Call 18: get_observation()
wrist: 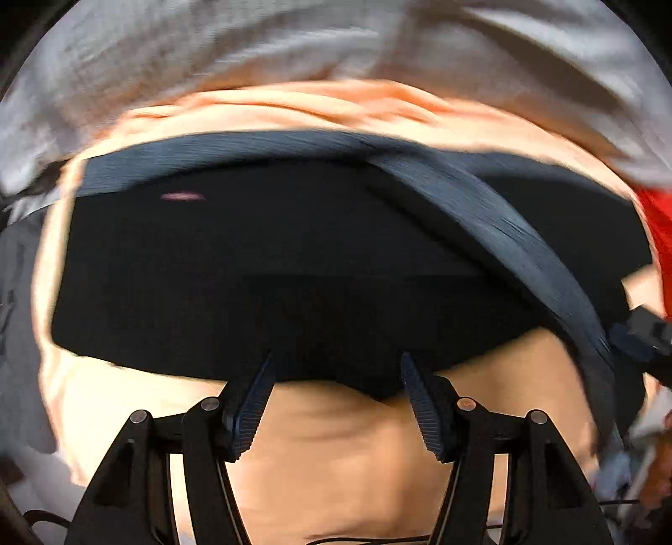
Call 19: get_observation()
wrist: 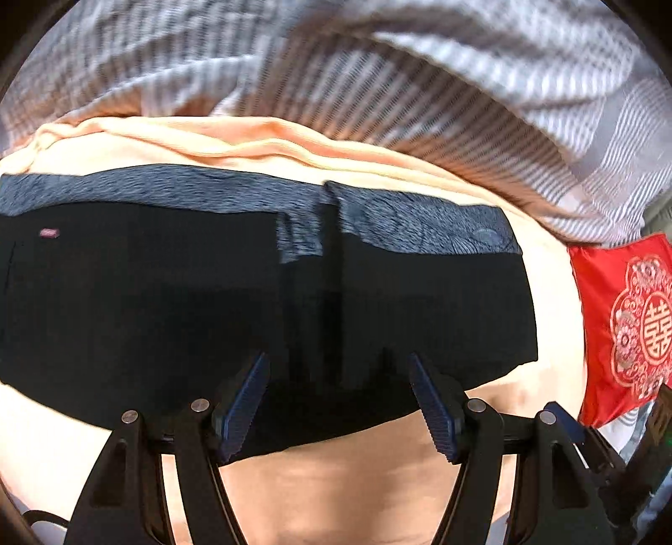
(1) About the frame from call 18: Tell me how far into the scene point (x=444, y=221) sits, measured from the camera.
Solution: Approximately 17.0 cm
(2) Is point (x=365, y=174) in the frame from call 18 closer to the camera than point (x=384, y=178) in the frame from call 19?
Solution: Yes
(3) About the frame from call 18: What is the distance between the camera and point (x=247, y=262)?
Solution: Approximately 16.3 cm
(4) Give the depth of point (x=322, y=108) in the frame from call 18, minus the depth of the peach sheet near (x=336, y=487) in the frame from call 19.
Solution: 3.8 cm
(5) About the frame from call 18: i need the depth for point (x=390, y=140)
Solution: Approximately 17.0 cm
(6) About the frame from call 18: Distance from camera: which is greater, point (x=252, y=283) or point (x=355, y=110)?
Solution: Point (x=355, y=110)
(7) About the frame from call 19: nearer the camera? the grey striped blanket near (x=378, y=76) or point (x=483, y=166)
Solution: The grey striped blanket near (x=378, y=76)
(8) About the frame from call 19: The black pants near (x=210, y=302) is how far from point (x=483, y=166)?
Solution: Approximately 28.1 cm
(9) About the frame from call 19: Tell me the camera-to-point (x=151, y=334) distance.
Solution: Approximately 13.0 cm
